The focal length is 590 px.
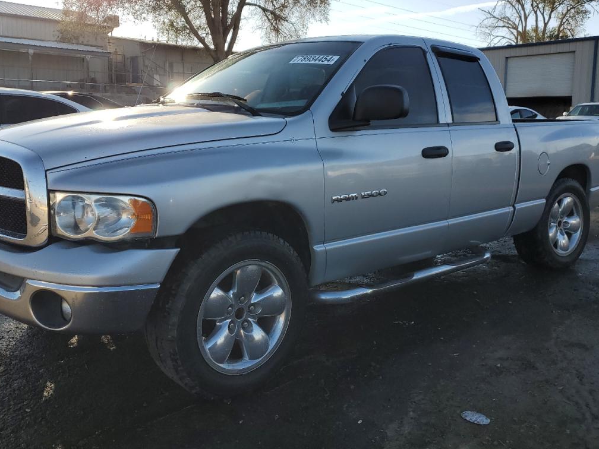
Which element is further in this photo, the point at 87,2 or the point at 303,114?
the point at 87,2

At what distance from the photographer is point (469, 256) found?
4.45m

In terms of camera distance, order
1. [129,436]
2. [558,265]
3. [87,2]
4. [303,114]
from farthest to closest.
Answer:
[87,2] → [558,265] → [303,114] → [129,436]

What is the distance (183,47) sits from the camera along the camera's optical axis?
40.4m

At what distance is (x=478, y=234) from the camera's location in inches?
173

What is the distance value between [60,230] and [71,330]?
44 centimetres

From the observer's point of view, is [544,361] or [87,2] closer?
[544,361]

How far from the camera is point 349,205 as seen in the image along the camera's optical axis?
3.35m

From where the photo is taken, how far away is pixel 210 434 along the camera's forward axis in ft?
8.95

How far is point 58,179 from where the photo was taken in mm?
2529

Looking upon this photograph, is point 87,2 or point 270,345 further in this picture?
point 87,2

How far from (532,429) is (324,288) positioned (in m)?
2.28

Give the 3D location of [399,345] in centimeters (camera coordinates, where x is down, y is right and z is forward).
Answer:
(75, 62, 376)

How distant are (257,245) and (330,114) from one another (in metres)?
0.91

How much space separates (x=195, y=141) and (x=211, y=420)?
52.5 inches

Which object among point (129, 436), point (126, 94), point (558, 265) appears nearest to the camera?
point (129, 436)

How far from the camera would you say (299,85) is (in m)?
3.56

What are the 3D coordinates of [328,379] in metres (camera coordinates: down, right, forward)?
(0.84, 0.15, 3.26)

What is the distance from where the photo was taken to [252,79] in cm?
382

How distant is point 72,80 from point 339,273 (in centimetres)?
3725

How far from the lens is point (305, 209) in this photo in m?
3.13

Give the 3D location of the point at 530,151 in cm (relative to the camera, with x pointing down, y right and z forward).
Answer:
(-58, 181, 472)

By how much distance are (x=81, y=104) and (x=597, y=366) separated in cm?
825
